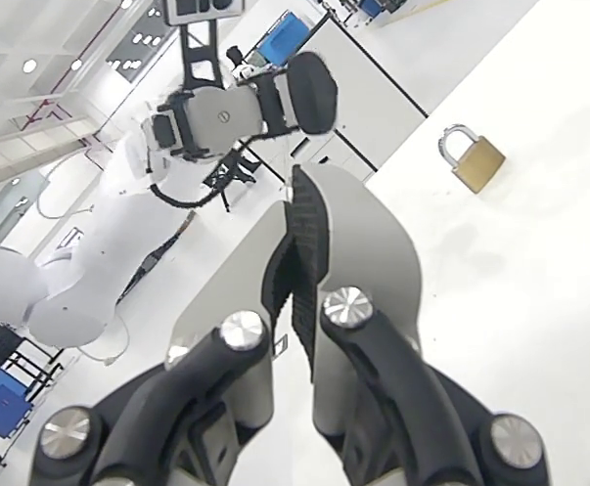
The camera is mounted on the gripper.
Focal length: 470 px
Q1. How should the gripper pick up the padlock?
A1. Close the jaws firmly on opposite sides of the solid body, since the shackle is thin and could let it swing.

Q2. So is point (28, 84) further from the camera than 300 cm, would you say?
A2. yes

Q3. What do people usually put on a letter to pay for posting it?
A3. A postage stamp.

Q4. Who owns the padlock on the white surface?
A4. I can't tell who owns the padlock from the photo.

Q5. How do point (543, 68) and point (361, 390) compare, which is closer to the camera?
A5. point (361, 390)

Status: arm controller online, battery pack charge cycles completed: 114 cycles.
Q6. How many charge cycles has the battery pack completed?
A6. The battery pack has completed 114 cycles.

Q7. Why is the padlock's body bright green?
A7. The padlock's body isn't green; it's a brassy gold colour.

